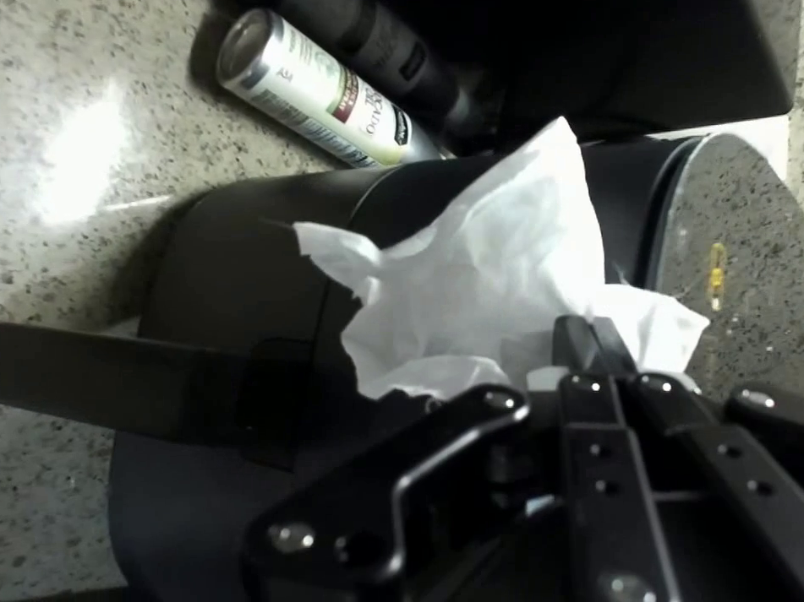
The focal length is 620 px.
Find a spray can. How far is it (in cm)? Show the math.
Position in the image: (281, 73)
Edges: (303, 136), (352, 72)
Span in pixels = √((352 - 303)² + (136 - 72)²) = 81 px
Actual span ≈ 5.1 cm
Depth = focal length × actual span / span in pixels = 620 × 5.1 / 81 = 39.0 cm
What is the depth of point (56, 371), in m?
0.234
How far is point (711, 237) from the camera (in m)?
0.204
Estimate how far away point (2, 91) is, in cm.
28.8
